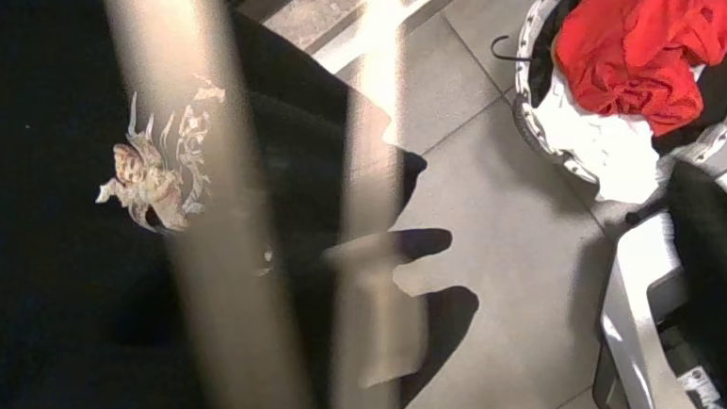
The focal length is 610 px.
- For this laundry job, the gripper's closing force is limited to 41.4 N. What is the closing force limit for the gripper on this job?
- The gripper's closing force is limited to 41.4 N.
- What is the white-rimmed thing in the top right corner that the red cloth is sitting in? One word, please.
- Basket
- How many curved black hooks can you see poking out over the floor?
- There is one curved black hook.
- camera to pixel [663, 394] distance pls
Use a full sentence.
- Relative to the camera, pixel [663, 394] sits at a depth of 97.3 centimeters.
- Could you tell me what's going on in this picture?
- A camera looks down at a grey tiled floor, with dark fabric bearing a pale printed design filling the left side. At the upper right, red and white cloth sits in a basket with a white rim, and part of a white and black device shows below it. Two blurry, pale vertical bands cross the view.
- What's the depth to the basket @ [534, 28]? Use a full sentence.
- The basket @ [534, 28] lies at roughly 96.9 centimeters from the camera.
- How much further from the lens than the shirt @ [642, 56] is pixel [546, 285]? Use a full sentence.
- The front-to-back separation from the shirt @ [642, 56] back to pixel [546, 285] is 44.9 centimeters.
